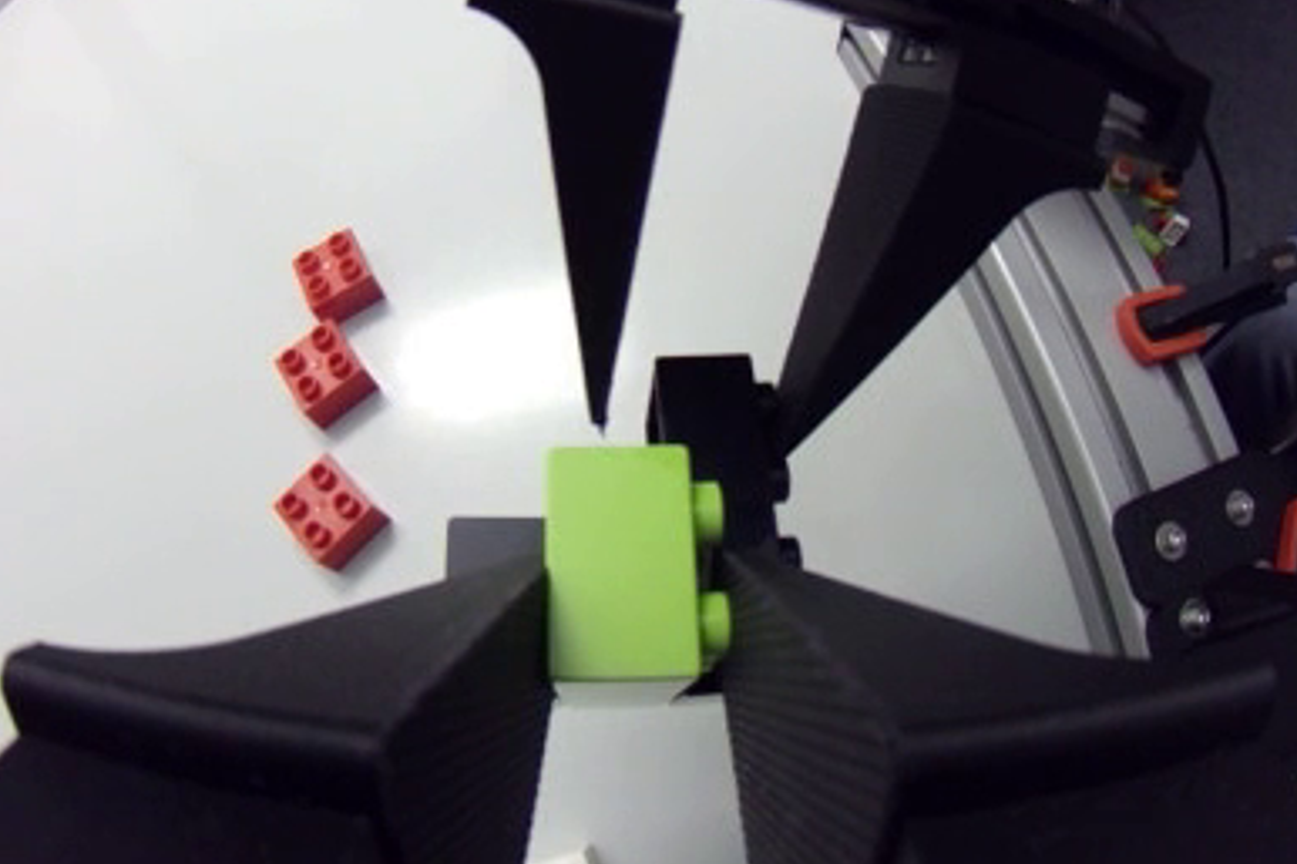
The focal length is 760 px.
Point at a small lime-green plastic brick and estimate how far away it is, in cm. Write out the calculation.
Location: (636, 620)
Edges: (549, 566), (697, 560)
Span in pixels = √((697 - 549)² + (566 - 560)²) = 148 px
Real span ≈ 2.1 cm
Depth = focal length × real span / span in pixels = 760 × 2.1 / 148 = 10.8 cm
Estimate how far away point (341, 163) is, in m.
0.366
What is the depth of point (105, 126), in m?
0.405
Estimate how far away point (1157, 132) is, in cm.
11.8
